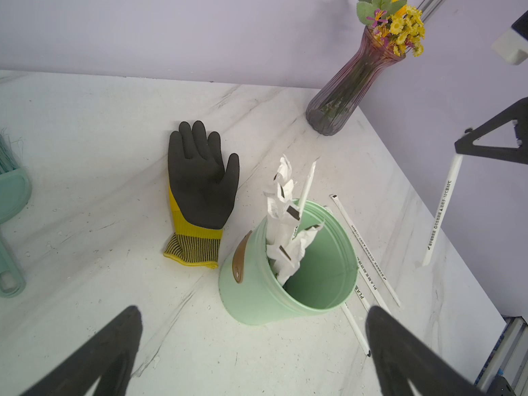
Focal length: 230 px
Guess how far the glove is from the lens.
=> Around 36.6 centimetres.
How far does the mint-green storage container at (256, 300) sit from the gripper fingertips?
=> Around 14.6 centimetres.
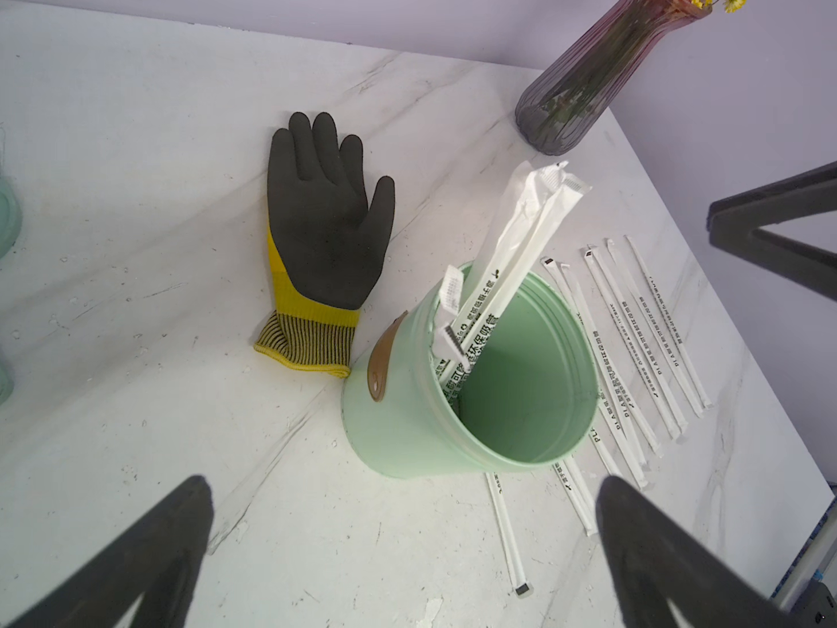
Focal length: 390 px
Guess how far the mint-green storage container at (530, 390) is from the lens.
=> Around 25.3 centimetres.
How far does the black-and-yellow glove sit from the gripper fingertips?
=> Around 27.3 centimetres.
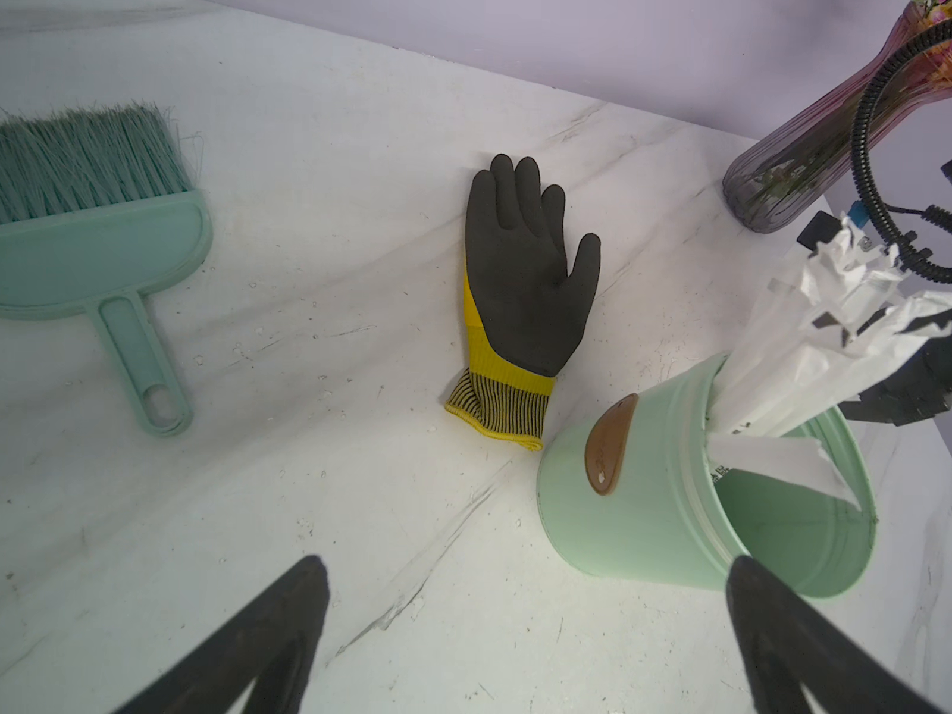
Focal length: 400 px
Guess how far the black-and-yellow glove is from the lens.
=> Around 31.7 centimetres.
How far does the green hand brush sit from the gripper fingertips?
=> Around 30.1 centimetres.
